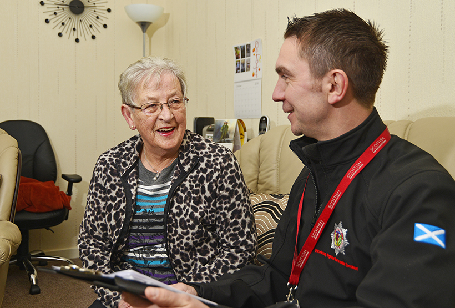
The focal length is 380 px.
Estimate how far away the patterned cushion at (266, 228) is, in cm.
164.2
